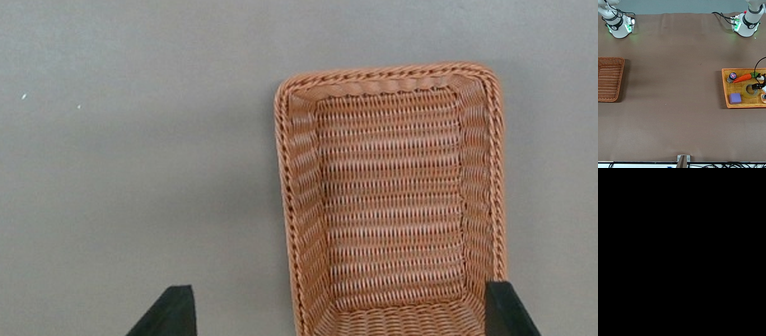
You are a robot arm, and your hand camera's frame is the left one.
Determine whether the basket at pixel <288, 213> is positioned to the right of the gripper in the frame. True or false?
False

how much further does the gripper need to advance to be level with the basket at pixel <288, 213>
Approximately 38.0 cm

